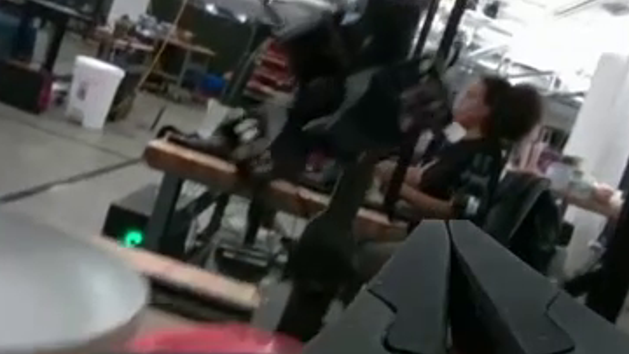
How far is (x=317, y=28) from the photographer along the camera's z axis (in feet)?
1.451

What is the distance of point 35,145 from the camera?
4409 mm

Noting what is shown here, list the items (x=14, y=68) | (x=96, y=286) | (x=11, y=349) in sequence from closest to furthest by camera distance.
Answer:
(x=11, y=349), (x=96, y=286), (x=14, y=68)

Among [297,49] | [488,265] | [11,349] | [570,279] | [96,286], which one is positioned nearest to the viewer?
[488,265]

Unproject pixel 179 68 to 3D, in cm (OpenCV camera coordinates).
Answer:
(-127.4, -104.6, 563.6)

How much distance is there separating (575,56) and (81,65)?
4.488m

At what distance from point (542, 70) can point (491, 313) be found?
5.572m

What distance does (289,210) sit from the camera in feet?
5.774

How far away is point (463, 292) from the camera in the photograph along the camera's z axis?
3.33 inches

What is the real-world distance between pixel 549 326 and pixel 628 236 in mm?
719

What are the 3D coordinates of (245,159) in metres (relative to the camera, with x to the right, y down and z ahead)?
(-0.054, -0.015, 0.478)

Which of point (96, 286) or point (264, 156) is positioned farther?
point (264, 156)

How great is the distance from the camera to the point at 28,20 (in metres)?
5.325

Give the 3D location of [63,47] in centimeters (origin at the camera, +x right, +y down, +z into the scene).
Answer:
(-226.7, -119.4, 551.3)

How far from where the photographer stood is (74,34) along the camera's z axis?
5.486 metres

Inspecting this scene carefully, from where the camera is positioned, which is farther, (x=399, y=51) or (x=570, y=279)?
(x=570, y=279)

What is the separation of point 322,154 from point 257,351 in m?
0.152

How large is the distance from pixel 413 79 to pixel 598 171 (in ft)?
17.018

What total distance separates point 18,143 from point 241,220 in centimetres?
208.2

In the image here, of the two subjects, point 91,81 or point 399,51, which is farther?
point 91,81

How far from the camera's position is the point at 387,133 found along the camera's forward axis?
0.416m

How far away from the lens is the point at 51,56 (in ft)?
17.805

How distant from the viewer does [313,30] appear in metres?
0.443
